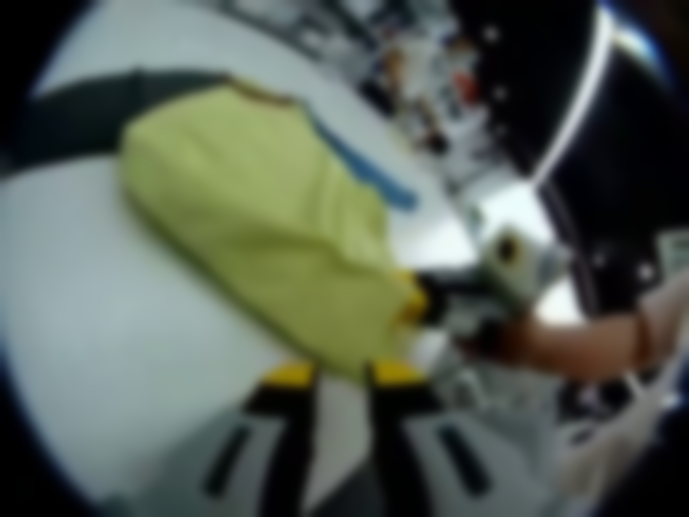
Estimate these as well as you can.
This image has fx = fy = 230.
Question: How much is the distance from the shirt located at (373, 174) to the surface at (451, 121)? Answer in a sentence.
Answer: A string stretched from the shirt located at (373, 174) to the surface at (451, 121) would measure 4.348m.

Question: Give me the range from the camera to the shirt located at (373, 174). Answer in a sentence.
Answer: The z-distance from the camera to the shirt located at (373, 174) is 0.438m.

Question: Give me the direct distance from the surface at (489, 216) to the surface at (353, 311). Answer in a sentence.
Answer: The real-world distance between the surface at (489, 216) and the surface at (353, 311) is approximately 5.804m.

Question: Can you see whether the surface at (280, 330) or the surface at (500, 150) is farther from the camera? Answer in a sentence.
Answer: As for the surface at (280, 330) and the surface at (500, 150), the farther away is the surface at (500, 150).

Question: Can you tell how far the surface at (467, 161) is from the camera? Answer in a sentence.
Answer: The z-distance from the camera to the surface at (467, 161) is 4.465m.

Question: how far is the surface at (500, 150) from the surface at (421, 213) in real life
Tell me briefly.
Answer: Straight-line distance, the surface at (421, 213) to the surface at (500, 150): 1.625m.

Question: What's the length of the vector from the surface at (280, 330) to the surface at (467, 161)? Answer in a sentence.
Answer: distance from the surface at (280, 330) to the surface at (467, 161) is roughly 5.649m

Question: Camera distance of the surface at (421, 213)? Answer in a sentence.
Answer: The scene depth at the surface at (421, 213) is 0.615m.

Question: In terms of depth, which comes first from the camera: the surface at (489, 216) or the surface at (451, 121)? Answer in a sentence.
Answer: Depth-wise, of the surface at (489, 216) and the surface at (451, 121), the nearer is the surface at (451, 121).

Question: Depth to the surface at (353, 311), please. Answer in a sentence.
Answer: The camera is separated from the surface at (353, 311) by 0.153m.

